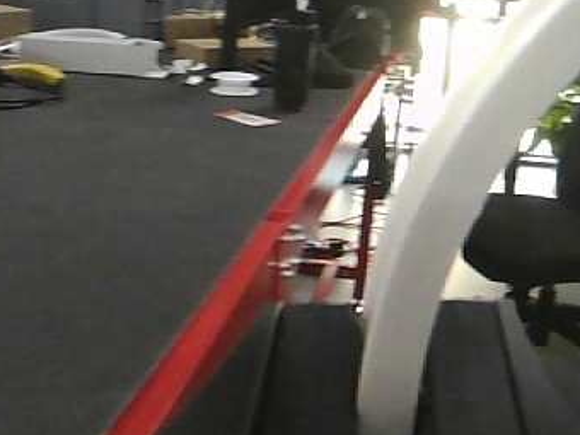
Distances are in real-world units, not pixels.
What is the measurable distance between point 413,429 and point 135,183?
1.156 m

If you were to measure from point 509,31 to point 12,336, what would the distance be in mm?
769

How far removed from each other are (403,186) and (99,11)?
7.302ft

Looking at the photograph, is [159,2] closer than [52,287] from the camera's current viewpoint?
No

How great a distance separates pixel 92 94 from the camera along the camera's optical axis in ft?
5.799

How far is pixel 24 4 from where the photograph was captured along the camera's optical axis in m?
2.204

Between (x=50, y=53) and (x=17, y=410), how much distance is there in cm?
135.2

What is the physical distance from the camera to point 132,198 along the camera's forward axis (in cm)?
117.0

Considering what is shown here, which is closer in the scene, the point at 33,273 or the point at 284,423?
the point at 284,423

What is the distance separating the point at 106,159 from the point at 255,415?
1274 millimetres

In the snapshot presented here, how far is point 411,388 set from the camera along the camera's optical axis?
9.6cm

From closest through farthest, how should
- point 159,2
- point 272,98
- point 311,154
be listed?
point 311,154, point 272,98, point 159,2

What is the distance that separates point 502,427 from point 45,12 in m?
2.289

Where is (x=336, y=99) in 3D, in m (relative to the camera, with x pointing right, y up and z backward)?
(0.100, 0.252, -1.787)

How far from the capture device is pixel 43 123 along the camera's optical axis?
60.04 inches

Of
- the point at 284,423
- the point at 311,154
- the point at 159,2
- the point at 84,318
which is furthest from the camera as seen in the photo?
the point at 159,2

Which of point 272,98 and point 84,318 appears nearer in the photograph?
point 84,318

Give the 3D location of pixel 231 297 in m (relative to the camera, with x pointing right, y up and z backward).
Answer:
(-0.059, -0.081, -0.893)

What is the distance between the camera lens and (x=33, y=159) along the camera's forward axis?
132.0cm

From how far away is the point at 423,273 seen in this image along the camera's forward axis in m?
0.093

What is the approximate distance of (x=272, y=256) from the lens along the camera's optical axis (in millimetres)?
1021

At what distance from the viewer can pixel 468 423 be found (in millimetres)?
88

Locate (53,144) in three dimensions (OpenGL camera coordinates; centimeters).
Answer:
(-38.2, 12.2, -140.8)
